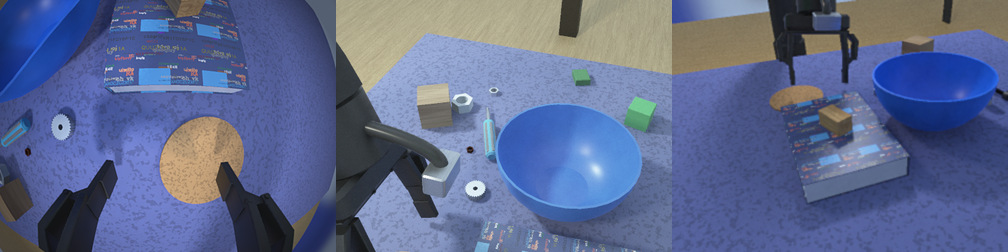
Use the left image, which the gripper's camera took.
Would moving the gripper 7 centimetres in its pointing direction leave it still before the book at (174, 50)? (yes/no)
=> no
Determine the lateral and vertical displacement of the end effector required to align it with the book at (174, 50) in the end effector's frame. Spell it out.
=> one centimetre to the right, ten centimetres up
